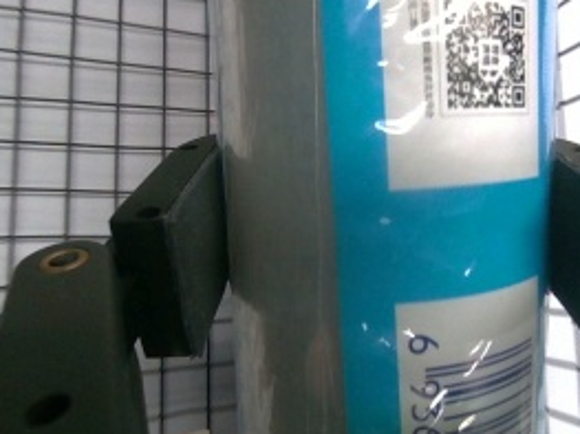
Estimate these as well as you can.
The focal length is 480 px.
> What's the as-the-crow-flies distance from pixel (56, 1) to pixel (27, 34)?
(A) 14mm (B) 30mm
A
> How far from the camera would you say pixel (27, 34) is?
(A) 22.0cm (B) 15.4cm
B
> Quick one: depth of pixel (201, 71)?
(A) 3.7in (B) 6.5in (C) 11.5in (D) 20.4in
B
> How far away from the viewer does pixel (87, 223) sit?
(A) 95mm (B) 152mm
B
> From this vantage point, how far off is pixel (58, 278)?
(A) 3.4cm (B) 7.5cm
B
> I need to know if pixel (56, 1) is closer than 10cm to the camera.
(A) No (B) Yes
A
